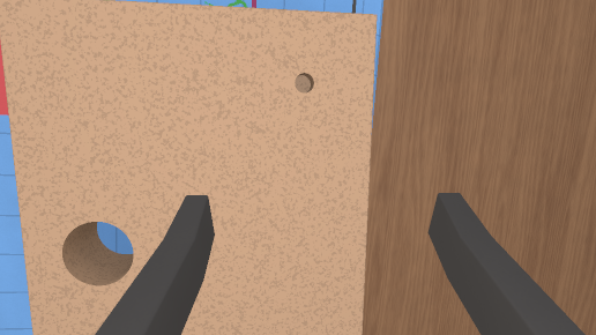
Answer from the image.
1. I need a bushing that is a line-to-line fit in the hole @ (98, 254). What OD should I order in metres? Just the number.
0.034
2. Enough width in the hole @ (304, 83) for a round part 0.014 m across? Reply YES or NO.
NO
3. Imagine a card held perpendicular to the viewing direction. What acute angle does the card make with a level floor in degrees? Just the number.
11
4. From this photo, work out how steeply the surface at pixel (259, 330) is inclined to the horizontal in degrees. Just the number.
0
